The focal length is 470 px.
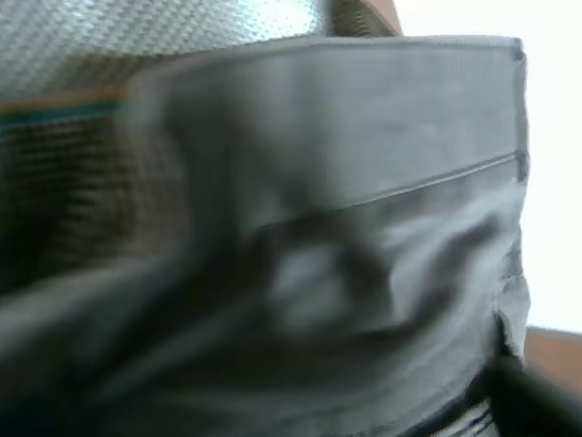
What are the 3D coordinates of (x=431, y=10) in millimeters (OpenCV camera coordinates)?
(134, -198, 449)

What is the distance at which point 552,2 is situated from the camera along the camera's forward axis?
41.2cm

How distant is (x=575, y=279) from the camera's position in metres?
0.888

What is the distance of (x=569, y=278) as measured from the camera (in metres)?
0.886

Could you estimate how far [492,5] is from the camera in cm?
42.8

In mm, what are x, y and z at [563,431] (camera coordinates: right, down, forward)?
(38, 29, 65)

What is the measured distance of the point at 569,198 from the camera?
66.9 cm

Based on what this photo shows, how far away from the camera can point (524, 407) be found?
0.242 feet

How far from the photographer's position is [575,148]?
0.576 metres

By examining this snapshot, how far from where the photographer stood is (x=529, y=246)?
0.819 m

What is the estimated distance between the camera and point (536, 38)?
44.9cm

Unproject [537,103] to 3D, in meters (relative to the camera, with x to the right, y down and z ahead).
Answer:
(0.275, -0.128, 0.526)
